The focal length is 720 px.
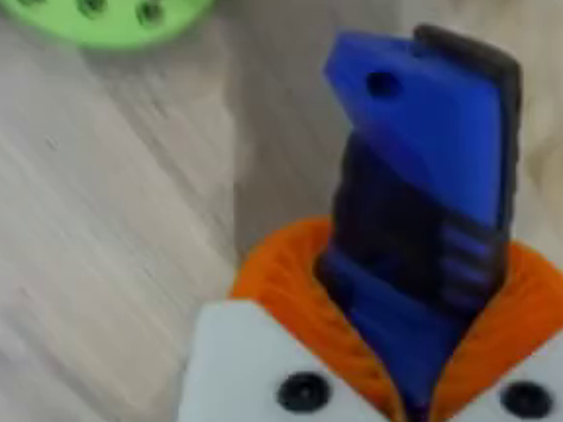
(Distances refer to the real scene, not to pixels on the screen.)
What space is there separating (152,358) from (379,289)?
18.8 centimetres

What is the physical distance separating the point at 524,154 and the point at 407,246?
179 millimetres

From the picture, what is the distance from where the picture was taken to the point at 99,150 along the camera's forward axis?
30.1cm

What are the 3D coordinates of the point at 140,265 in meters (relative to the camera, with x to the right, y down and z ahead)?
(-0.059, 0.023, 0.320)

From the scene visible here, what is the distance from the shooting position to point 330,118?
12.13 inches

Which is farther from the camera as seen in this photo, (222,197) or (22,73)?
(222,197)

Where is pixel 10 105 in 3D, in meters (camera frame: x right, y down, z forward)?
(-0.100, -0.040, 0.292)

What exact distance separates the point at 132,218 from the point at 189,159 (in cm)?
3.4

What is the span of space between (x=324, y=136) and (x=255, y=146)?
2.9cm

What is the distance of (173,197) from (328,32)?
9.4 centimetres

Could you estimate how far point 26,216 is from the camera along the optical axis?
307mm

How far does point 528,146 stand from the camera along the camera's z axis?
32.4cm

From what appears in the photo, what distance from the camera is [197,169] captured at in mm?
309

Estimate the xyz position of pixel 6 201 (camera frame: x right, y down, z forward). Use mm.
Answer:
(-106, -4, 304)

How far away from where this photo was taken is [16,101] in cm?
29.2

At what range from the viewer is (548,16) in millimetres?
305

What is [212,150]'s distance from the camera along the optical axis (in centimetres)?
30.7

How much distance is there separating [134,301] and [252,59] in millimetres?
116

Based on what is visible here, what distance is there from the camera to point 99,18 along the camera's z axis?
26.6 centimetres
